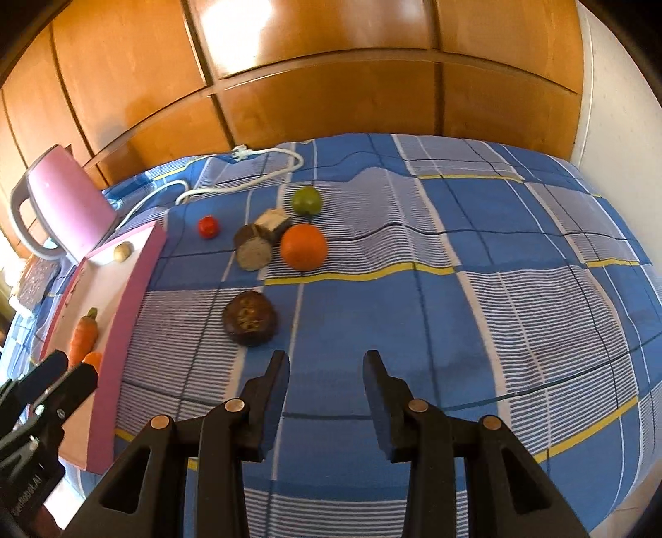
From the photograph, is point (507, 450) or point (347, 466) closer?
point (507, 450)

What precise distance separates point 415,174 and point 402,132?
0.173m

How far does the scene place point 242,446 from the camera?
0.203 feet

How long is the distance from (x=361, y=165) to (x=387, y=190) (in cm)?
6.8

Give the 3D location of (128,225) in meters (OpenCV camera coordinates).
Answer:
(-0.327, -0.106, 0.321)

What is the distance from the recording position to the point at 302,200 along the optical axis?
24.7 cm

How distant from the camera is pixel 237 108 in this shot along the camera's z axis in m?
0.352

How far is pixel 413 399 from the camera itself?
78 mm

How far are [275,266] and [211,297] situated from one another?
0.065 metres

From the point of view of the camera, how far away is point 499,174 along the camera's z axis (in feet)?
0.879

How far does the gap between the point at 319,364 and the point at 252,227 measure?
133 millimetres

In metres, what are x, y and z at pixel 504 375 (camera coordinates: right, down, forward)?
(0.112, 0.054, 0.124)

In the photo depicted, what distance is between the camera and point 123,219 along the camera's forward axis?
1.252ft

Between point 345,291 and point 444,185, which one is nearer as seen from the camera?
point 345,291

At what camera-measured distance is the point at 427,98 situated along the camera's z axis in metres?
0.325

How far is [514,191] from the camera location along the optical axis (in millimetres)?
243

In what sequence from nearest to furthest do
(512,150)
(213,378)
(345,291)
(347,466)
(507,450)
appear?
(507,450)
(347,466)
(213,378)
(345,291)
(512,150)

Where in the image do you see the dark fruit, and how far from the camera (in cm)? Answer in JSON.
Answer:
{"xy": [249, 318], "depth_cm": 16.7}
